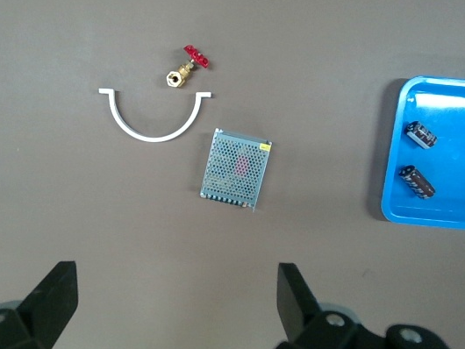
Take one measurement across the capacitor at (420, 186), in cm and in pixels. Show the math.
Actual span ≈ 7.0 cm
Opposite edges: (403, 167), (430, 197)
Span in pixels = √((430 − 403)² + (197 − 167)²) = 40 px
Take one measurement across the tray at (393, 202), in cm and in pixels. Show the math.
Actual span ≈ 26.4 cm
Opposite edges: (427, 225), (440, 77)
Span in pixels = √((440 − 427)² + (225 − 77)²) = 149 px
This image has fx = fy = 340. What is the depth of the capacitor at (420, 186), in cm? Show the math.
Depth = focal length × actual span / span in pixels = 340 × 7.0 / 40 = 59.5 cm
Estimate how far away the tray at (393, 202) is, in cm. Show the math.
Depth = focal length × actual span / span in pixels = 340 × 26.4 / 149 = 60.2 cm
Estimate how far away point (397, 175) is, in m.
0.632
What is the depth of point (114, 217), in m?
0.650
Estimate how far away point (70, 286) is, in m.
0.145
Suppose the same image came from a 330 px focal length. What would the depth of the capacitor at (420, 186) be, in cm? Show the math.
Depth = focal length × actual span / span in pixels = 330 × 7.0 / 40 = 57.8 cm
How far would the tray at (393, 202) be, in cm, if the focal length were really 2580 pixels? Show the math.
Depth = focal length × actual span / span in pixels = 2580 × 26.4 / 149 = 457.1 cm
